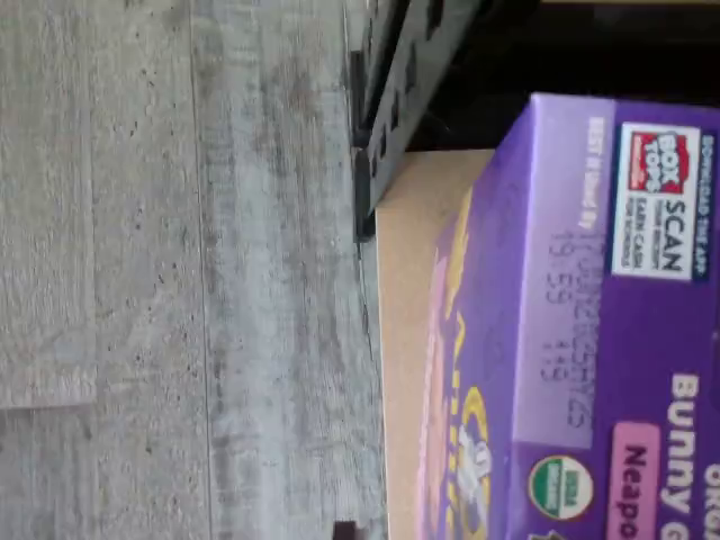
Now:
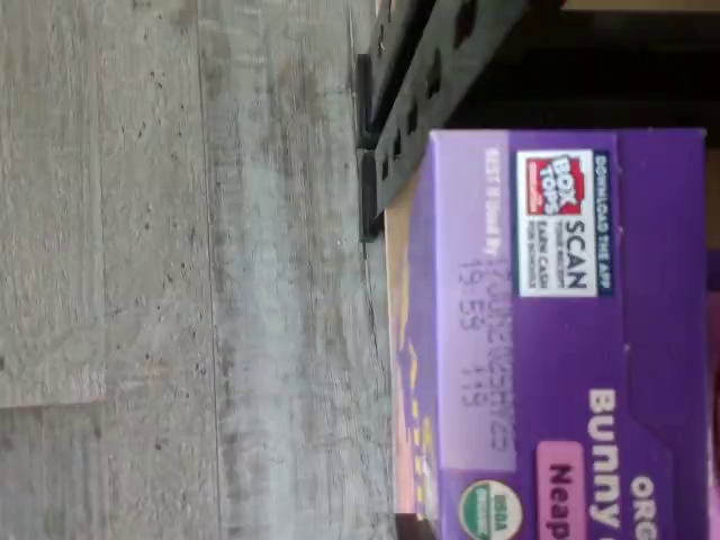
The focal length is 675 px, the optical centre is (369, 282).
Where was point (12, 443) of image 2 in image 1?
[3, 445]
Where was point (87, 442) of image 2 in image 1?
[77, 445]
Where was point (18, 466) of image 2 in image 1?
[8, 468]
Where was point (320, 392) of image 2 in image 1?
[313, 394]
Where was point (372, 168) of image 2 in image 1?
[366, 166]
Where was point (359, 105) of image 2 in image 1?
[353, 102]
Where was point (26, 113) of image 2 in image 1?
[17, 112]
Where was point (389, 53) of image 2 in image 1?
[377, 49]
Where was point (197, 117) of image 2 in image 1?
[189, 116]
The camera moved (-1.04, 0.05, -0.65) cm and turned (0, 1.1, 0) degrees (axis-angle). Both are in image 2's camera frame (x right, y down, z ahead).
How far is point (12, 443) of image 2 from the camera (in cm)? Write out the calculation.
In image 1: (3, 445)
Lens distortion: small
Corrected for the turn = (3, 445) rotated by (0, -1.1, 0) degrees = (-14, 447)
Parallax in x = -14 - 12 = -26 px
Pixels from centre = -14 - 369 = -383 px
Depth = (focal length · move right - pixels from centre · move ahead) / parallax = (675 · (-1.04) - (-383) · (-0.65)) / (-26) = (-702 - 248.95) / (-26) = -950.95 / (-26) = 36.6 cm
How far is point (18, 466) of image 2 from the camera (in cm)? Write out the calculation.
In image 1: (8, 468)
Lens distortion: small
Corrected for the turn = (8, 468) rotated by (0, -1.1, 0) degrees = (-9, 470)
Parallax in x = -9 - 18 = -27 px
Pixels from centre = -9 - 369 = -378 px
Depth = (focal length · move right - pixels from centre · move ahead) / parallax = (675 · (-1.04) - (-378) · (-0.65)) / (-27) = (-702 - 245.7) / (-27) = -947.7 / (-27) = 35.1 cm
